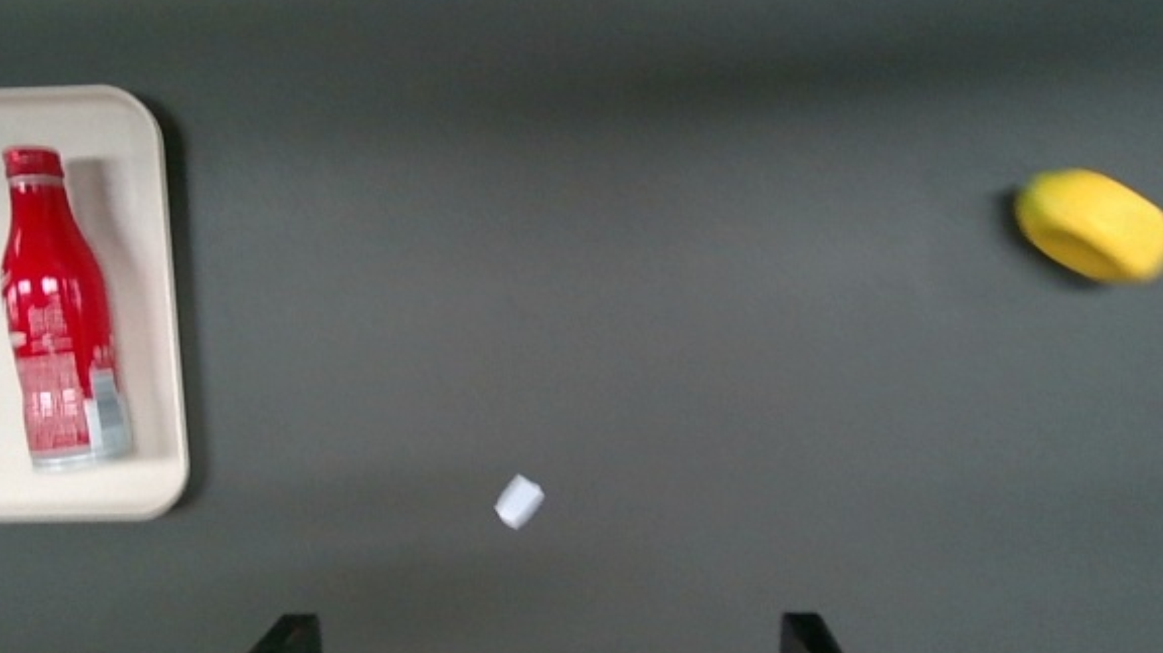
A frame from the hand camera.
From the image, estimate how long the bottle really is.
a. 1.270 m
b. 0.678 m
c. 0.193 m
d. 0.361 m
c
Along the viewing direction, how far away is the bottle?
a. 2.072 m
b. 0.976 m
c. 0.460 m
c
